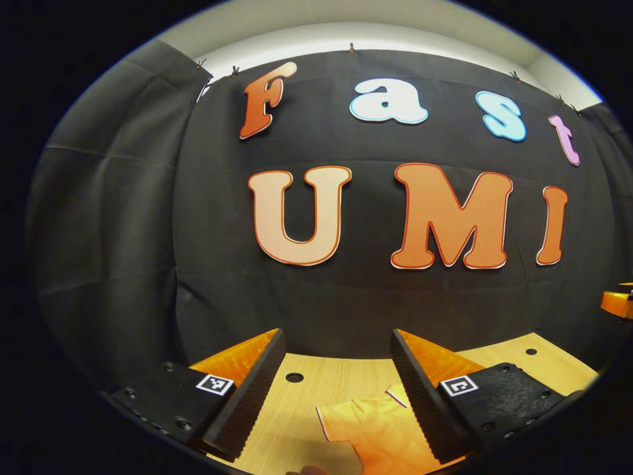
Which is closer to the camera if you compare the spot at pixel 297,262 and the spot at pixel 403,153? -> the spot at pixel 403,153
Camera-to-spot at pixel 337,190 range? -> 575 mm
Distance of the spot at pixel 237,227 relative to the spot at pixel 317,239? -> 293 mm
